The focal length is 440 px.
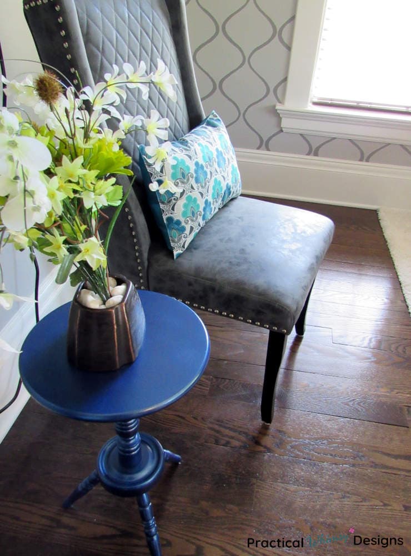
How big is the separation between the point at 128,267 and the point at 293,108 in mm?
1430

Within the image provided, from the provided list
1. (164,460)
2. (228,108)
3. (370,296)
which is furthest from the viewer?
(228,108)

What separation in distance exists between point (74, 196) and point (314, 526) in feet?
3.22

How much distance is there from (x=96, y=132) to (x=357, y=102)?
183 cm

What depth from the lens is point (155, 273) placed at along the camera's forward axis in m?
1.20

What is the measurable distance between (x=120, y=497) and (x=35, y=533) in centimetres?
21

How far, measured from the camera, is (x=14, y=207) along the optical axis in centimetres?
52

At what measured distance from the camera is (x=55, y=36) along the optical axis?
0.93m

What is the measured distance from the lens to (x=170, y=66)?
1396 millimetres

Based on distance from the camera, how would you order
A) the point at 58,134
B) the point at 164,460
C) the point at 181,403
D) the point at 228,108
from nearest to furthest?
the point at 58,134 < the point at 164,460 < the point at 181,403 < the point at 228,108

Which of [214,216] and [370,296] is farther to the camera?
[370,296]

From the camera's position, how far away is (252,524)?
1096mm

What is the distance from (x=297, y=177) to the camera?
242 cm

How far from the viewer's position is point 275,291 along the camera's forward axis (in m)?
1.12

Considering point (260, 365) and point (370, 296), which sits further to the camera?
point (370, 296)

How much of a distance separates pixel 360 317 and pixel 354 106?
44.3 inches

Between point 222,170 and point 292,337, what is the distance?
0.68 metres

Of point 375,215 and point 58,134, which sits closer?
point 58,134

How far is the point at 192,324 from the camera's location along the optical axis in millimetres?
959

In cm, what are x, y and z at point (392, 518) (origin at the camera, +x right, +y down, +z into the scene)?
(48, 61, 112)

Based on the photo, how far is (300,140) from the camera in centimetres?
232

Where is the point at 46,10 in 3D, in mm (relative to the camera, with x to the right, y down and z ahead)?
(-323, -543, 896)

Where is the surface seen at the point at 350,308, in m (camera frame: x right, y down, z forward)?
(0.58, 0.12, 1.78)
